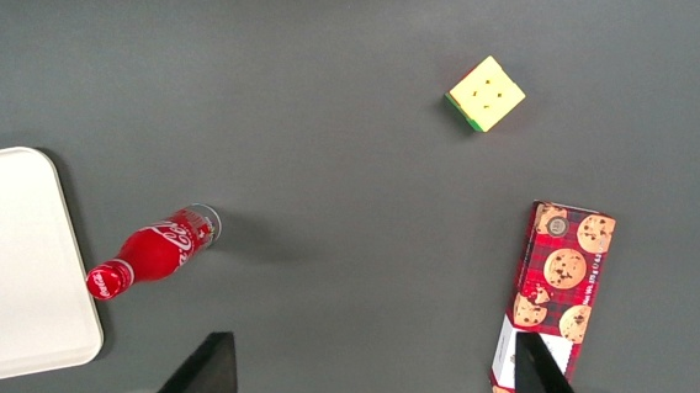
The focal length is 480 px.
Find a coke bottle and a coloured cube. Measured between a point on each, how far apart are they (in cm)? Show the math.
Coke bottle: pixel (152, 251), depth: about 43.4 cm
Coloured cube: pixel (486, 94), depth: about 49.0 cm
Difference in the image plane: about 35.2 cm
Depth difference = 49.0 - 43.4 = 5.6 cm
Straight-line distance = sqrt(difference in the image plane^2 + depth difference^2) = sqrt(35.2^2 + 5.6^2) = 35.6 cm
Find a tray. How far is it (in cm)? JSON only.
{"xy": [40, 264], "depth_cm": 55.8}
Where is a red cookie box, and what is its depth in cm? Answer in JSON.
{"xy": [552, 301], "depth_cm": 54.1}
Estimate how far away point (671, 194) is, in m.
0.57
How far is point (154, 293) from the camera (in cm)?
56.9
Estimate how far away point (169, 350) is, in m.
0.58
